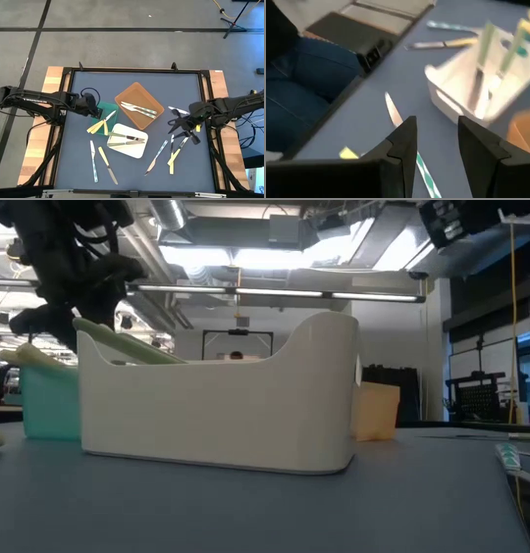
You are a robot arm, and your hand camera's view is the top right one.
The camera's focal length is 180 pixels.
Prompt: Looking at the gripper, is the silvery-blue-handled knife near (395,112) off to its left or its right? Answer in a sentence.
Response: To center on the silvery-blue-handled knife near (395,112), the arm must translate left.

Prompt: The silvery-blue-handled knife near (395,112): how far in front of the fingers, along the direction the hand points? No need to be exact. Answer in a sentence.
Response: Along the gripper's pointing direction, the silvery-blue-handled knife near (395,112) lies ahead of the fingertips by 9 in.

